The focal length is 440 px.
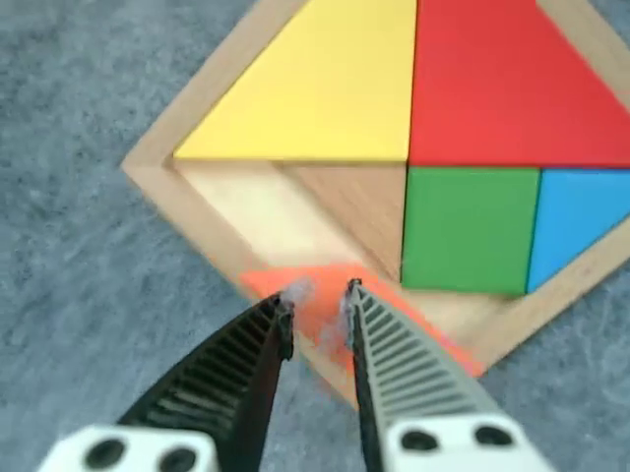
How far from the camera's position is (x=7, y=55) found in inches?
5.14

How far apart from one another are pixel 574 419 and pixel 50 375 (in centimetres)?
17.3

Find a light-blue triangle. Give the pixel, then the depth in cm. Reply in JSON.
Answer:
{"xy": [581, 221], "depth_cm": 11.8}

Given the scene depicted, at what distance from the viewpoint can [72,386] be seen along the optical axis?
15.4cm

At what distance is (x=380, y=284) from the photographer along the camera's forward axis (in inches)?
5.20

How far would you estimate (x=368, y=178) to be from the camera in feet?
0.409

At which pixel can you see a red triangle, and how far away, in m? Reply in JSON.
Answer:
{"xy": [502, 79], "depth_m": 0.113}

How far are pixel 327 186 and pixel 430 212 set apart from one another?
0.030 metres

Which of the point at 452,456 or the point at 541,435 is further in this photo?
the point at 541,435

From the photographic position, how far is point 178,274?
0.462 ft

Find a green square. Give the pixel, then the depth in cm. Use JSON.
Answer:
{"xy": [468, 231], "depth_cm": 12.3}

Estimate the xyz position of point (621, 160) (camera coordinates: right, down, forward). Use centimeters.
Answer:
(7.8, -2.0, 11.3)

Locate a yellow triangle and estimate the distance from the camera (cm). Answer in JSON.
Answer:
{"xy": [334, 88], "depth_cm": 11.8}

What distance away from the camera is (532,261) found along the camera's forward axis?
0.123 metres

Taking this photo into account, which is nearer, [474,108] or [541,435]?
[474,108]

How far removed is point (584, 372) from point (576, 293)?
30 millimetres

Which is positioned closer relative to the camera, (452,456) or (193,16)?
(452,456)

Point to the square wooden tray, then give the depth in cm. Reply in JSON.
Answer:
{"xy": [295, 202], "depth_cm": 12.9}

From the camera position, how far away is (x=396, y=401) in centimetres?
8.5

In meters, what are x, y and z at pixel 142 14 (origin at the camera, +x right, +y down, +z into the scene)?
(-0.048, -0.063, 0.125)

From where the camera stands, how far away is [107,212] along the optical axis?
0.455 ft

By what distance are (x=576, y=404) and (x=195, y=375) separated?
0.383 ft
